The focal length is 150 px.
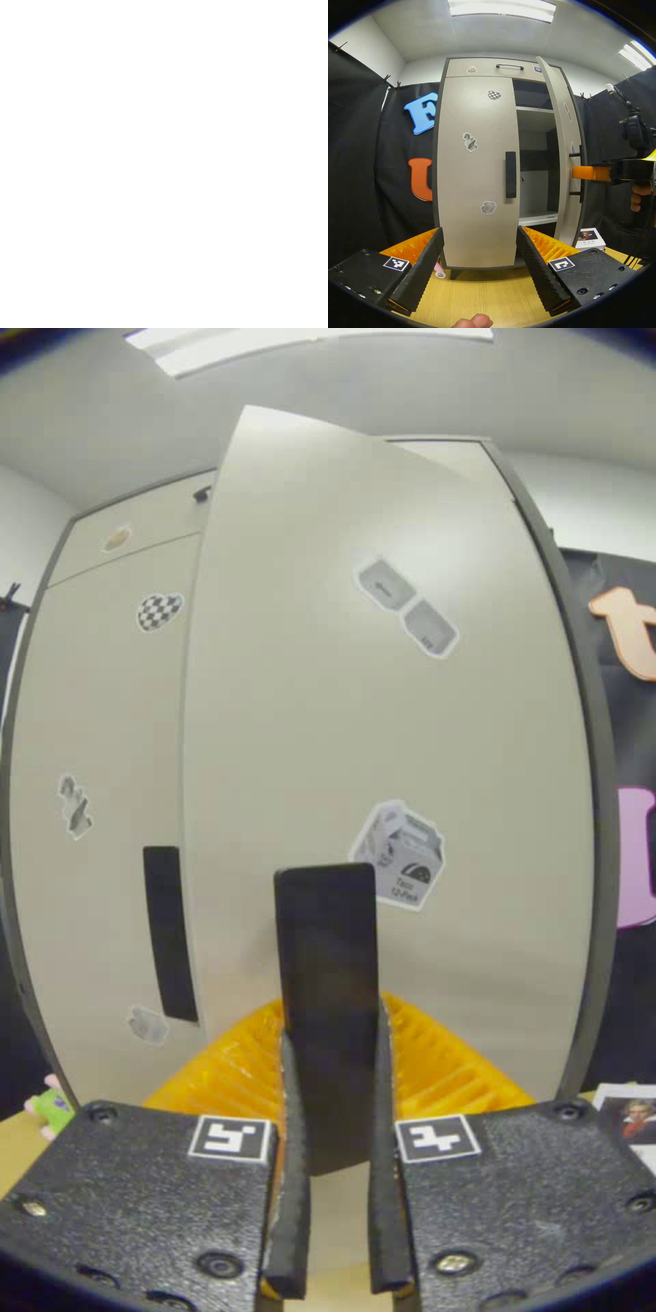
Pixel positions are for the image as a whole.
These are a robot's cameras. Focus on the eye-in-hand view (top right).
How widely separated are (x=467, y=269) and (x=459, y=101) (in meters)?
0.65

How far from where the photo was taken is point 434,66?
891 millimetres

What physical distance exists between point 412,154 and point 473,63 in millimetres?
653

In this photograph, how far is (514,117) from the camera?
1.405 ft

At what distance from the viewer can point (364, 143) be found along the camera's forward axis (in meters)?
0.59

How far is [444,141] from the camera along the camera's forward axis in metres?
0.40

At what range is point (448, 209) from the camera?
1.281 feet

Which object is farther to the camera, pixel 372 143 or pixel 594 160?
pixel 594 160

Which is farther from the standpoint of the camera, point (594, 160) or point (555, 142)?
point (594, 160)

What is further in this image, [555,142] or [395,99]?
[395,99]

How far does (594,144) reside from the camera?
965mm

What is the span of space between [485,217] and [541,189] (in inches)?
17.04

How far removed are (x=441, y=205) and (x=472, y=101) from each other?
1.216ft

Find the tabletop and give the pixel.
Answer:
(485, 291)

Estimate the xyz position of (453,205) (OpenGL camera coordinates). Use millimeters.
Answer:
(-111, -135, -392)

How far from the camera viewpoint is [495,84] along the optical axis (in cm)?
43.5

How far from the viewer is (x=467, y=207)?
0.40 metres

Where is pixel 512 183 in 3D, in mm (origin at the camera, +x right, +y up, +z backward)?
(56, -58, -382)
